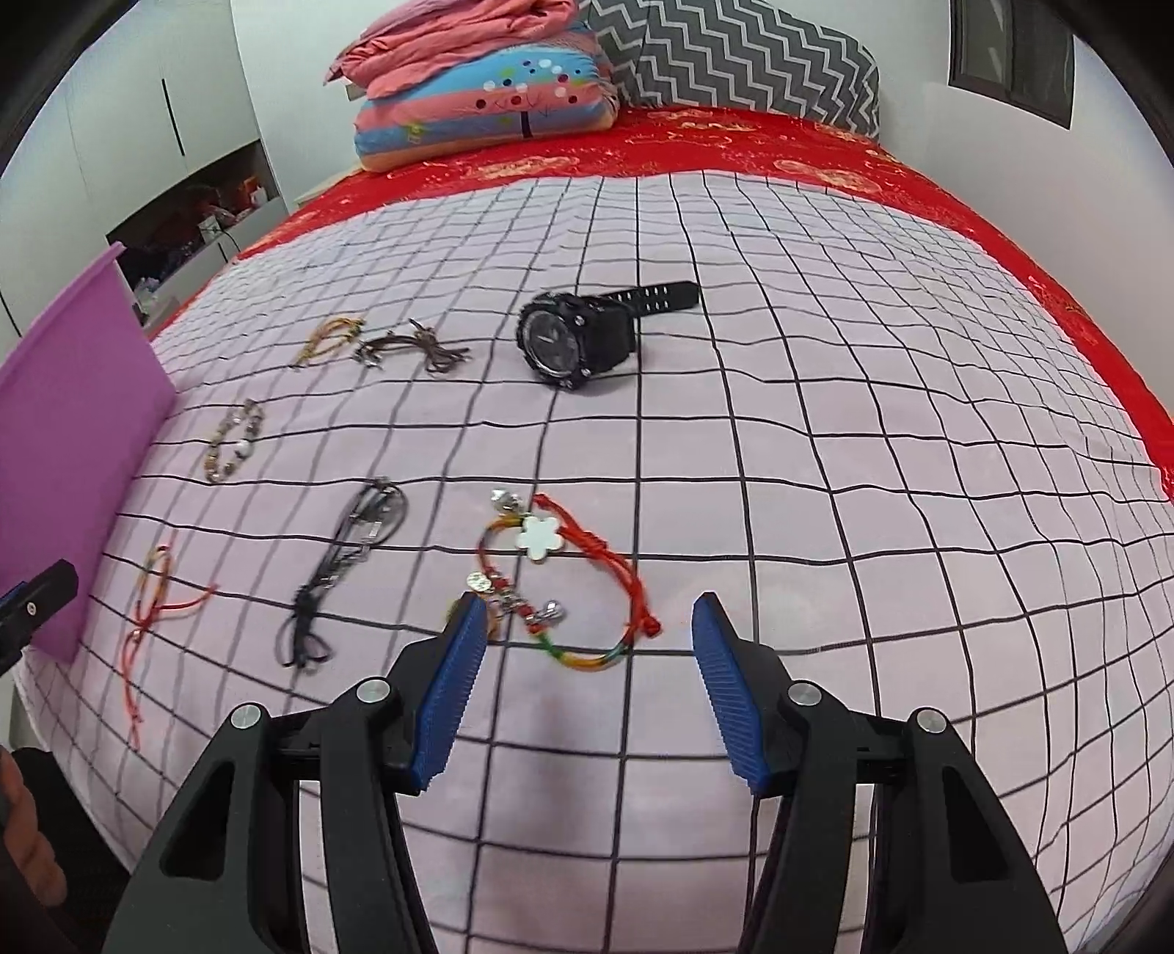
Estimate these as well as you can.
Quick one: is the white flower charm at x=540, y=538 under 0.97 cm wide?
no
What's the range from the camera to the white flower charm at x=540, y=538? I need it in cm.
about 18.6 cm
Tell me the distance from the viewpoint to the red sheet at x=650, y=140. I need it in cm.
about 75.2 cm
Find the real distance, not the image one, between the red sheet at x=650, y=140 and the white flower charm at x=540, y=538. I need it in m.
about 0.998 m
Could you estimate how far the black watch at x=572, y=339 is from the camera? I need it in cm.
about 22.4 cm
